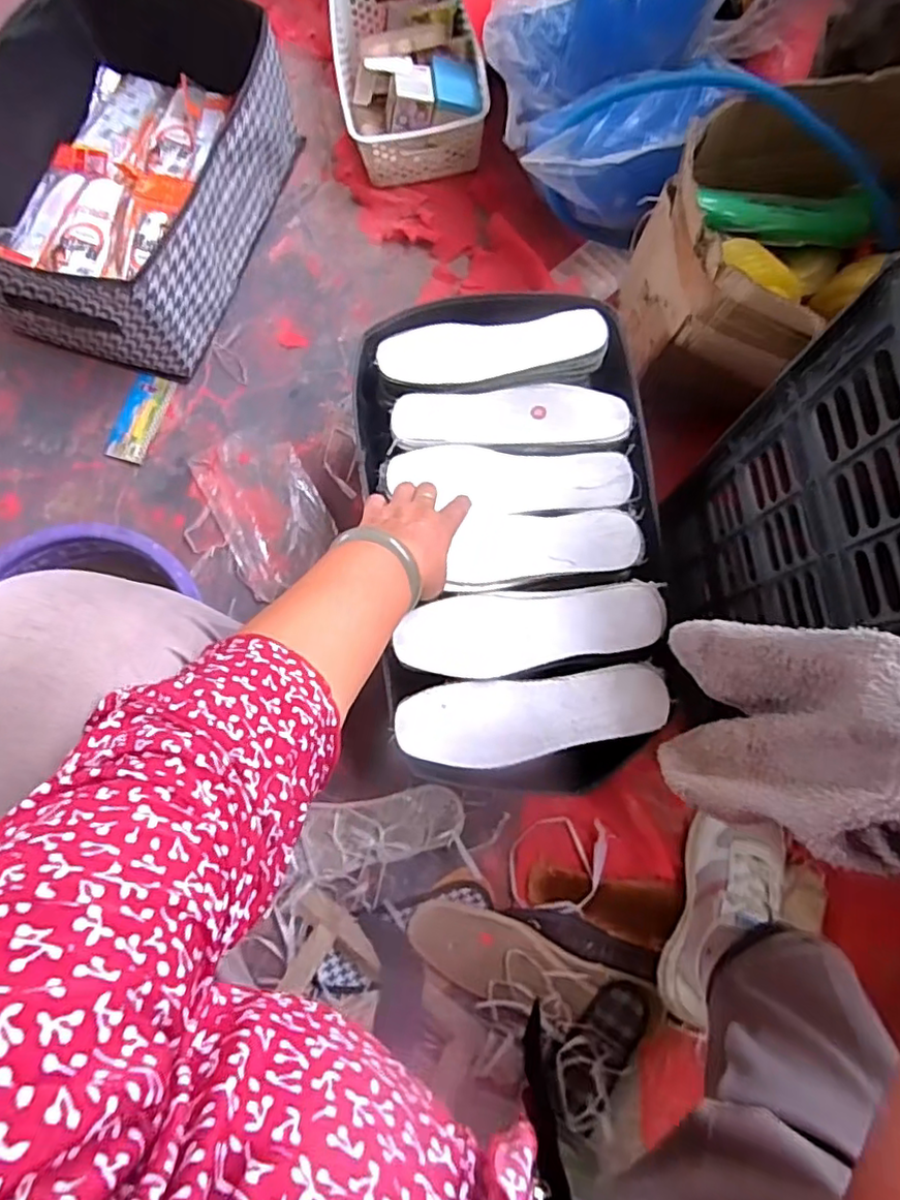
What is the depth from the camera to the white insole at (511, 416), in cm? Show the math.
Edges: (389, 416), (633, 418)
True size across the view ≈ 24.5 cm
Apparent size = √((633 − 389)² + (418 − 416)²) = 244 px
Focal length ≈ 640 px
Depth = focal length × true size ÷ apparent size = 640 × 24.5 ÷ 244 = 64.3 cm
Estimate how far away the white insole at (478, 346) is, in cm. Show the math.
Edges: (376, 364), (608, 340)
True size across the view ≈ 24.3 cm
Apparent size = √((608 − 376)² + (364 − 340)²) = 233 px
Depth = focal length × true size ÷ apparent size = 640 × 24.3 ÷ 233 = 66.7 cm
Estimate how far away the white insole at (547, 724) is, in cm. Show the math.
Edges: (393, 736), (670, 704)
True size across the view ≈ 24.1 cm
Apparent size = √((670 − 393)² + (736 − 704)²) = 279 px
Depth = focal length × true size ÷ apparent size = 640 × 24.1 ÷ 279 = 55.3 cm
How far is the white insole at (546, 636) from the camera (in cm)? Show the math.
Edges: (391, 645), (666, 622)
True size across the view ≈ 24.5 cm
Apparent size = √((666 − 391)² + (645 − 622)²) = 276 px
Depth = focal length × true size ÷ apparent size = 640 × 24.5 ÷ 276 = 56.8 cm
